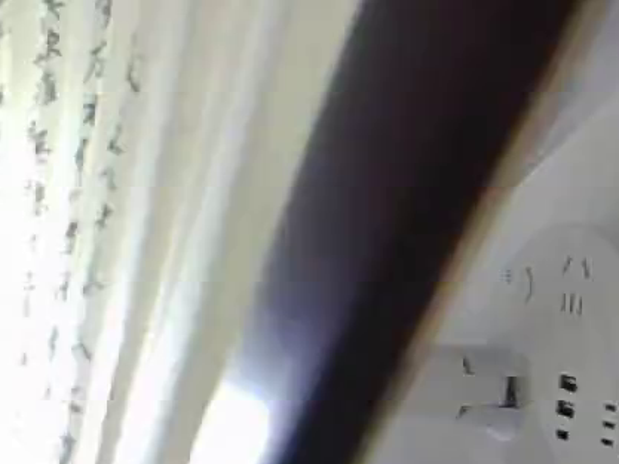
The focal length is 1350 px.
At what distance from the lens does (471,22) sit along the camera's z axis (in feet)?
0.222

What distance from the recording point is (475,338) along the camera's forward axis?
0.586m

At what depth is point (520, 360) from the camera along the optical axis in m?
0.550

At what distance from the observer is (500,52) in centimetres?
6.8

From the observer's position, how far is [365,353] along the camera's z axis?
76 mm

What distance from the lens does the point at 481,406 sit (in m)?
0.559

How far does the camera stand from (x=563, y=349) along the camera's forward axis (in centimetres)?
52.4

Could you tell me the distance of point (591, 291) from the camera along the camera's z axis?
51.3 centimetres

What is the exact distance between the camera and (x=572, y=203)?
1.932ft
